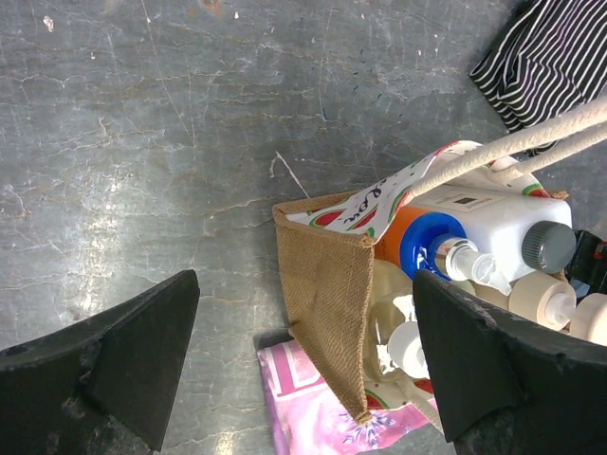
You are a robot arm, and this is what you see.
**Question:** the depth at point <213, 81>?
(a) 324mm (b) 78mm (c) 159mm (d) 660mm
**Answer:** a

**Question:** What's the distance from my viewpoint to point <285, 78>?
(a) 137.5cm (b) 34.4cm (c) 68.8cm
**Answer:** b

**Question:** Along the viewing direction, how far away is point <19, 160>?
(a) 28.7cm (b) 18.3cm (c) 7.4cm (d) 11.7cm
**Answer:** a

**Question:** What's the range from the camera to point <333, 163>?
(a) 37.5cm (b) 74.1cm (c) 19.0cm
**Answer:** a

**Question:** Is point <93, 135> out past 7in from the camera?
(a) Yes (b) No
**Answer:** a

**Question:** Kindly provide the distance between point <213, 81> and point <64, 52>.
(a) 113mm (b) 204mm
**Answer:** a

